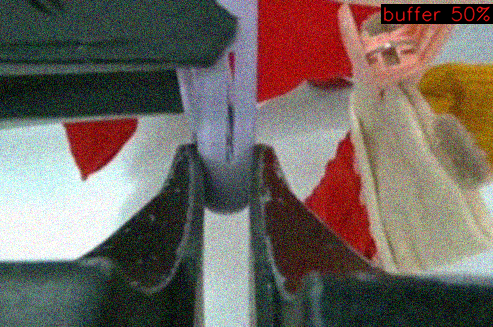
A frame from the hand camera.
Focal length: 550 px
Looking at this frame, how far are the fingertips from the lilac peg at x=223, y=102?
About 21 millimeters
